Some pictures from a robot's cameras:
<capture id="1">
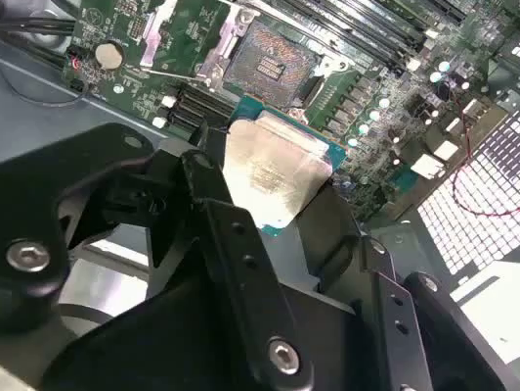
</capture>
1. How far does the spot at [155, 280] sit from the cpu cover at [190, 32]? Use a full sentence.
In the real scene, the cpu cover at [190, 32] and the spot at [155, 280] are separated by 23.2 cm, point to point.
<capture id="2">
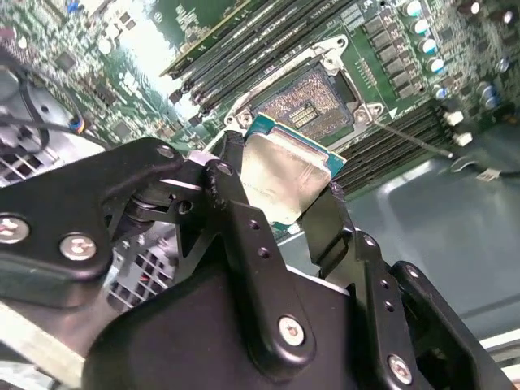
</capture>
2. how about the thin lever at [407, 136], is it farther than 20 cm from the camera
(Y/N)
Y
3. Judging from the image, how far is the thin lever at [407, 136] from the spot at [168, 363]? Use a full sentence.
The estimated distance from the spot at [168, 363] to the thin lever at [407, 136] is 24.3 cm.
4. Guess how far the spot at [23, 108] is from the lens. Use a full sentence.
The spot at [23, 108] has a depth from the camera of 24.0 cm.
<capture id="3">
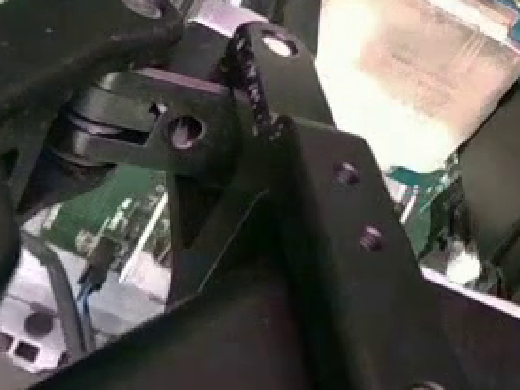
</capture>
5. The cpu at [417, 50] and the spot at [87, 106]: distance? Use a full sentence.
The actual distance between the cpu at [417, 50] and the spot at [87, 106] is close to 6.6 cm.
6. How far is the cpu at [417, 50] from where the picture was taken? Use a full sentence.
The cpu at [417, 50] sits 13.8 cm from the camera.
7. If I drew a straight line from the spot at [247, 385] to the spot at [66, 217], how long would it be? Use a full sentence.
In the real scene, the spot at [247, 385] and the spot at [66, 217] are separated by 19.3 cm, point to point.
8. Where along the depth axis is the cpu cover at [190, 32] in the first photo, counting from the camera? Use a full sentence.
The camera is separated from the cpu cover at [190, 32] in the first photo by 28.2 cm.
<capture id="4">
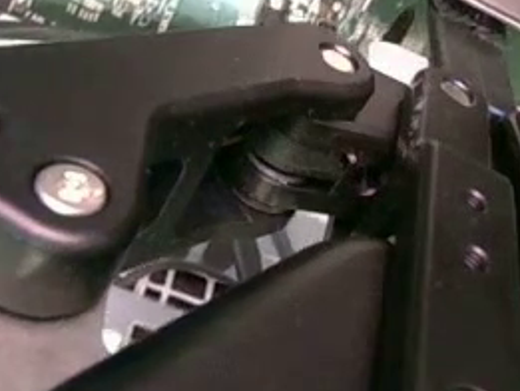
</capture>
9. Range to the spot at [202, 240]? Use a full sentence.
The camera sees the spot at [202, 240] at a depth of 10.5 cm.
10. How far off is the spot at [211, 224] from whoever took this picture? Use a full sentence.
The spot at [211, 224] has a depth from the camera of 10.5 cm.
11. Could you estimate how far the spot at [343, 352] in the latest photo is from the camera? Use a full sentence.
Relative to the camera, the spot at [343, 352] in the latest photo sits at a depth of 7.4 cm.
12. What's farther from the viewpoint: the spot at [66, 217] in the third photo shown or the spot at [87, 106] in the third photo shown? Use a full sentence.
Between the spot at [66, 217] in the third photo shown and the spot at [87, 106] in the third photo shown, the object deeper in the scene is the spot at [66, 217] in the third photo shown.
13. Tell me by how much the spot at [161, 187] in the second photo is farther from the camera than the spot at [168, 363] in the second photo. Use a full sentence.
Seen from the camera, the spot at [161, 187] in the second photo lies further off than the spot at [168, 363] in the second photo by about 4.5 cm.
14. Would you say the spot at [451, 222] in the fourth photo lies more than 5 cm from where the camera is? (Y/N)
Y
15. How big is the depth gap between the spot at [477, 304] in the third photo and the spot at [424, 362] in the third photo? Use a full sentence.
The depth of the spot at [477, 304] in the third photo exceeds that of the spot at [424, 362] in the third photo by 2.1 cm.
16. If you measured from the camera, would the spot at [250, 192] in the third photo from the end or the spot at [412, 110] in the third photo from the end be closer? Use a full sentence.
Of the spot at [250, 192] in the third photo from the end and the spot at [412, 110] in the third photo from the end, the one in front from the camera's view is the spot at [250, 192] in the third photo from the end.
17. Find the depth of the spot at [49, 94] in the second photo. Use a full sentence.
The distance between the camera and the spot at [49, 94] in the second photo comes out to 24.9 cm.
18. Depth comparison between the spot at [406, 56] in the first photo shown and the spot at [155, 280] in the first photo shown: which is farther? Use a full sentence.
Given the spot at [406, 56] in the first photo shown and the spot at [155, 280] in the first photo shown, the farther one from the lens is the spot at [406, 56] in the first photo shown.
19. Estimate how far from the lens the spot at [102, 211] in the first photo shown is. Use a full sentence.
Measured from the camera, the spot at [102, 211] in the first photo shown is 9.7 cm away.
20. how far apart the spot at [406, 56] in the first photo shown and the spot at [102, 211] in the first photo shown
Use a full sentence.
The 3D distance between the spot at [406, 56] in the first photo shown and the spot at [102, 211] in the first photo shown comes to 25.7 cm.
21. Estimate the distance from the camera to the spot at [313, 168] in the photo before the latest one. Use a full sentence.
In camera coordinates, the spot at [313, 168] in the photo before the latest one has a depth of 8.4 cm.
